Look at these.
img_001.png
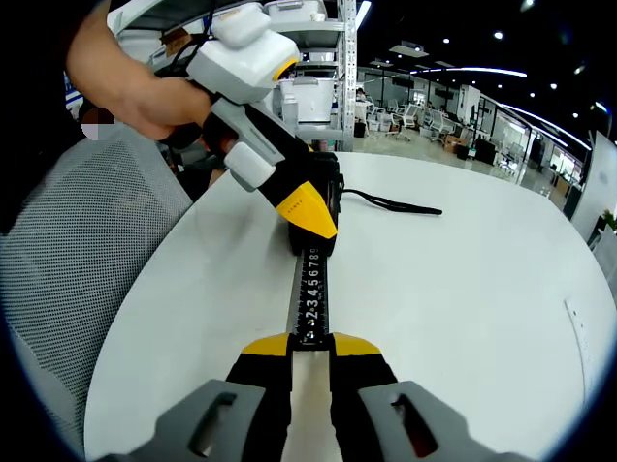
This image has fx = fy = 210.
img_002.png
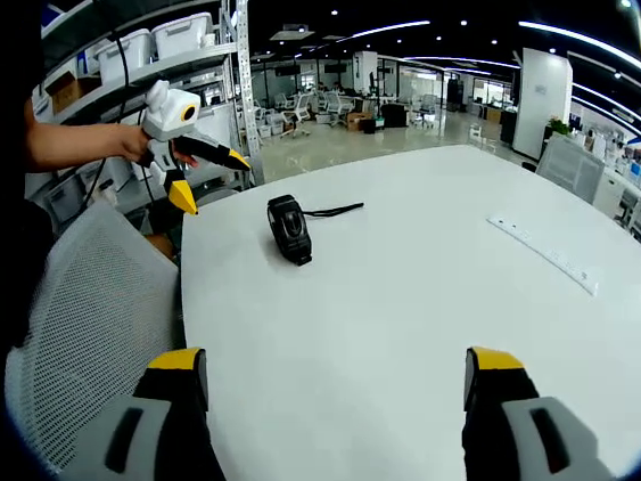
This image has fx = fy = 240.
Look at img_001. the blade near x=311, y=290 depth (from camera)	14.8 cm
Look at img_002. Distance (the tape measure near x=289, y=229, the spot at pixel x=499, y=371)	31.0 cm
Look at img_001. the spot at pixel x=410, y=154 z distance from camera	295.2 cm
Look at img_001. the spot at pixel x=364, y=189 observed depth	30.9 cm
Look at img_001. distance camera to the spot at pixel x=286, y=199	14.9 cm
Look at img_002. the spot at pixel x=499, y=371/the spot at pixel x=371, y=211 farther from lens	the spot at pixel x=371, y=211
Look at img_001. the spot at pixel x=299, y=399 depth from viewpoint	9.7 cm
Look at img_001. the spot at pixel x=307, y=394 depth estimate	10.0 cm
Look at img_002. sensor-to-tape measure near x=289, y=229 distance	34.7 cm
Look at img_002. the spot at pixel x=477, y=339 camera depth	22.8 cm
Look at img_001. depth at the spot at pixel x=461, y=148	312.4 cm
